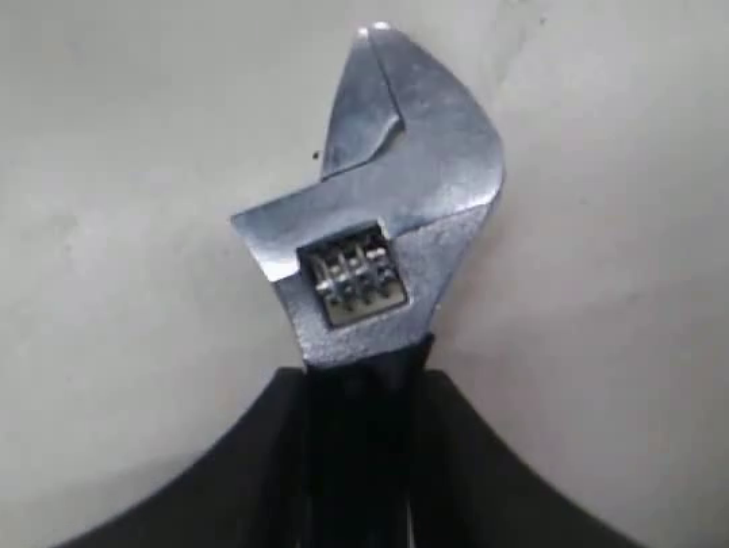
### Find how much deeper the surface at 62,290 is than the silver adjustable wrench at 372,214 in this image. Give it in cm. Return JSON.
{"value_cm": 2.7}

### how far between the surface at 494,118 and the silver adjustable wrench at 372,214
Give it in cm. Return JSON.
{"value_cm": 3.6}

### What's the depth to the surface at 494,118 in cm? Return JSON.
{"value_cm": 13.3}

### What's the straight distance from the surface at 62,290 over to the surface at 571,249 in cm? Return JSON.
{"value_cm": 10.7}

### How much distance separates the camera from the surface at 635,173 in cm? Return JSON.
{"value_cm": 13.3}

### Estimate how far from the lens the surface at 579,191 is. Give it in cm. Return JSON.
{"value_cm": 13.4}

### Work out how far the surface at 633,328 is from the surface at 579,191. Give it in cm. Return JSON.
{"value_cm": 3.0}

